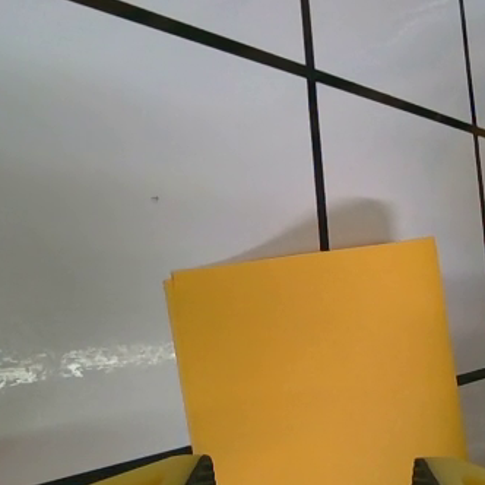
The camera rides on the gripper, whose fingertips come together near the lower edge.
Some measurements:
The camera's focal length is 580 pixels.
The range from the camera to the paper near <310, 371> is 6.0 inches.
